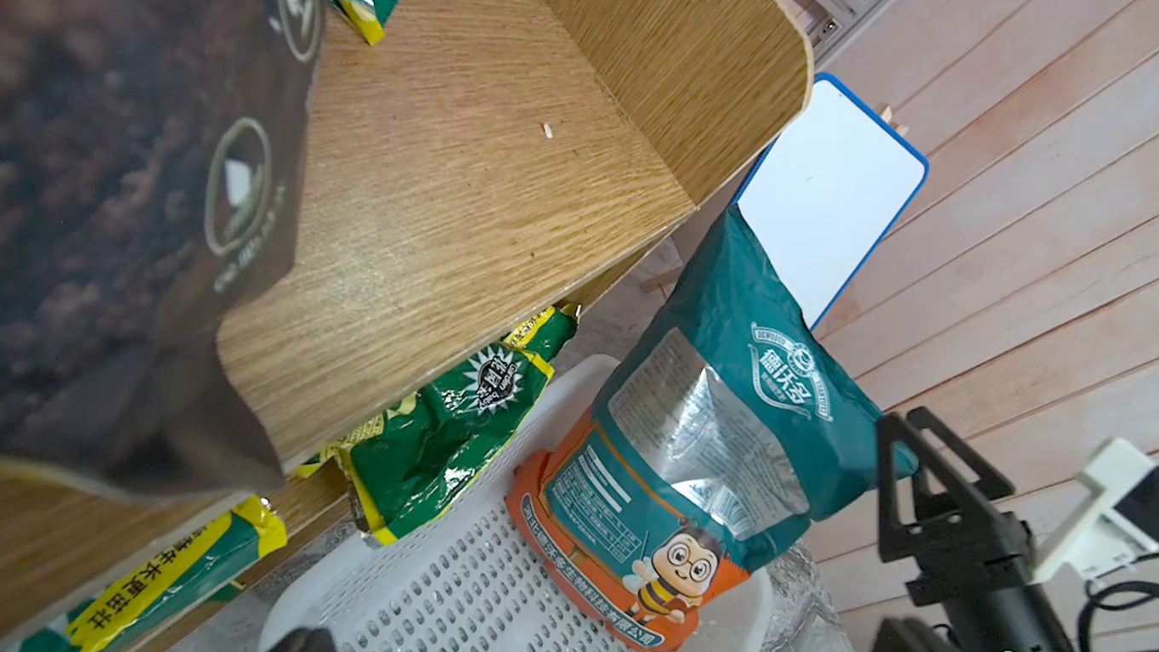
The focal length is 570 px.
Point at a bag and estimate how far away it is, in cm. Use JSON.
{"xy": [718, 446], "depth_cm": 39.1}
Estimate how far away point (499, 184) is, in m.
0.187
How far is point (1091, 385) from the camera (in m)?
0.596
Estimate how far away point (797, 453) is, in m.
0.376
